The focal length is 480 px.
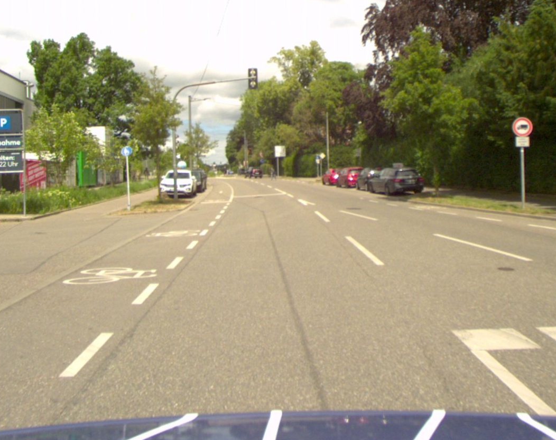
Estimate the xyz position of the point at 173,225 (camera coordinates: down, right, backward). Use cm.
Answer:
(11, -331, -1528)

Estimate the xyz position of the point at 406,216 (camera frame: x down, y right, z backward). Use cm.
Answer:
(-16, 410, -1537)

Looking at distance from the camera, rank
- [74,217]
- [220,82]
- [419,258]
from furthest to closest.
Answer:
[220,82]
[74,217]
[419,258]

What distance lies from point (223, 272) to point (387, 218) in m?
8.25

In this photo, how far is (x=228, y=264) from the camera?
8.70m

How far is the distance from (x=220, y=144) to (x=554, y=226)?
36.7 m

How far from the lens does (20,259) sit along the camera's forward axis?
9478 millimetres

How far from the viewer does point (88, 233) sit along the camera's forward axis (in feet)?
42.8

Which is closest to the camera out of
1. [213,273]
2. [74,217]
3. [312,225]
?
[213,273]

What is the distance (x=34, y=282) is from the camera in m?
7.64

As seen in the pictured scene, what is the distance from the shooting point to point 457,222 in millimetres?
13655

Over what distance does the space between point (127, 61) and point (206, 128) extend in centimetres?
1583

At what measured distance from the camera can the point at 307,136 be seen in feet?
226

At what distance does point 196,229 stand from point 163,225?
5.13 feet

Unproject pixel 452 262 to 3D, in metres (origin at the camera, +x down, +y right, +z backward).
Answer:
(0.68, 2.93, -8.18)

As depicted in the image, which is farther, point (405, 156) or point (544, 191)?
point (405, 156)

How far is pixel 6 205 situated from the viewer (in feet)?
53.5

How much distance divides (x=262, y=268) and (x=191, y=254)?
209cm

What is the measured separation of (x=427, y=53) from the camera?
62.7 feet

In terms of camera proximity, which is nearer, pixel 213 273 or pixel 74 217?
pixel 213 273

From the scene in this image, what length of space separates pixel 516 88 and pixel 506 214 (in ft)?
19.1

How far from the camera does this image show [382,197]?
24.7m
